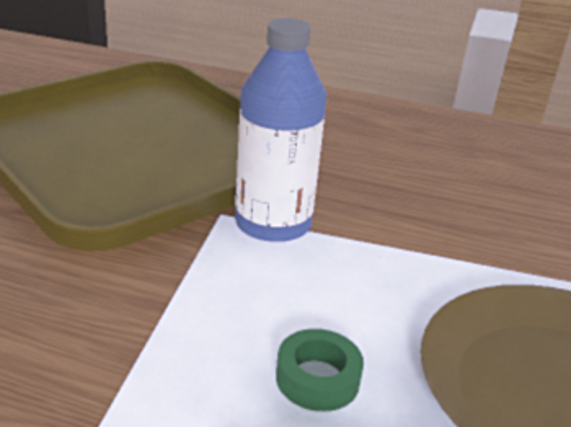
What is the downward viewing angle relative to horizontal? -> 33°.
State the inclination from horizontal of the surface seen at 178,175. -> 0°.
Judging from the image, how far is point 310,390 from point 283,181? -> 176mm.
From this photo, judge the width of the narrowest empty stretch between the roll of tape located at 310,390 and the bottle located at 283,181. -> 122mm.
